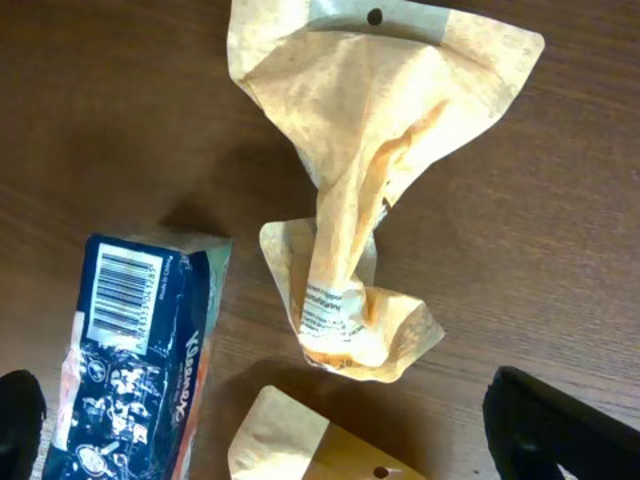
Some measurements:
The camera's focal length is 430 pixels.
[request] Which way should the end effector shift to line up with the tan paper packet near (384, 92), left or right?
[reply] right
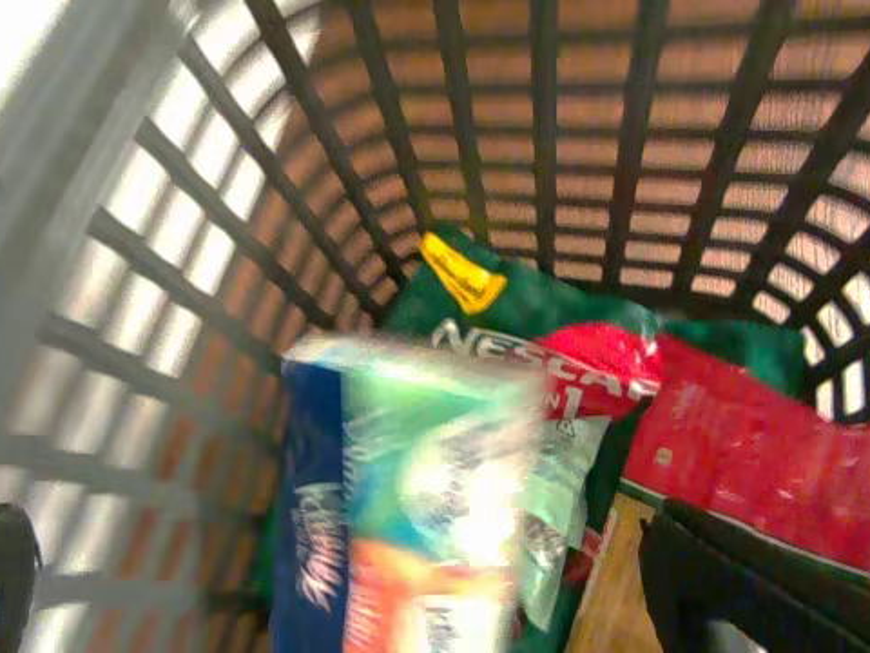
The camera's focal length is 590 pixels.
[request] Which way should the end effector shift to line up with the yellow tag near (475, 287), left or right?
[reply] right
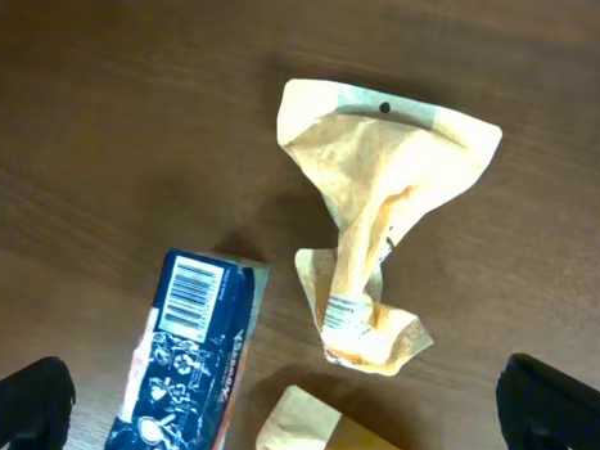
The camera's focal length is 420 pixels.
[request] Which way should the end effector shift to line up with the blue packet near (170, 428), left or right?
[reply] left
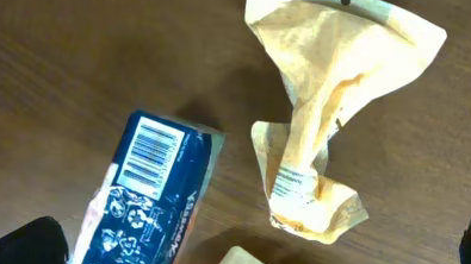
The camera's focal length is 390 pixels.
[request] Which way should the end effector shift to line up with the blue packet near (143, 206), left or right?
[reply] left
